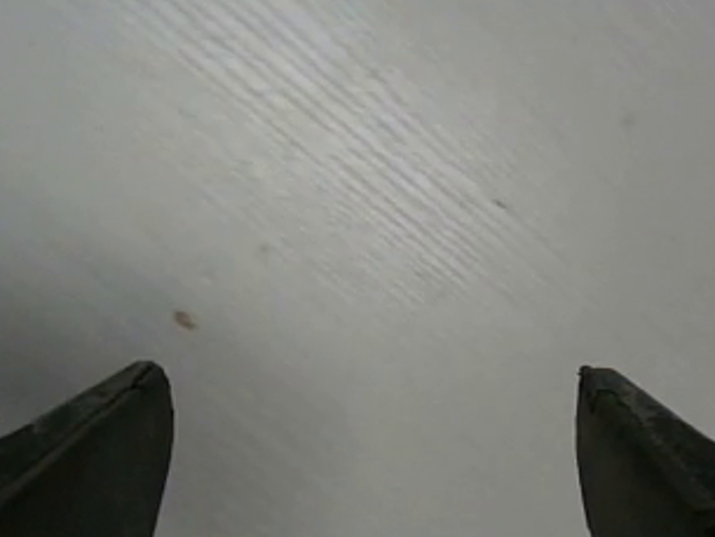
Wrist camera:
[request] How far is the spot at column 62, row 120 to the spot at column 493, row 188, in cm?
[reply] 12.7 cm
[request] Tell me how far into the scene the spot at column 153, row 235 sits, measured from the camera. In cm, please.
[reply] 26.1 cm
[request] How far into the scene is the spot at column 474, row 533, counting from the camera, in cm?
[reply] 29.4 cm
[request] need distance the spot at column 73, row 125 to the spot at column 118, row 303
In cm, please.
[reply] 5.0 cm
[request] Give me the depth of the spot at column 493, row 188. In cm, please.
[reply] 28.5 cm
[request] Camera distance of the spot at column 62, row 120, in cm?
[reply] 25.2 cm
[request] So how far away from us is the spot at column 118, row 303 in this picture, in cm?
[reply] 26.0 cm
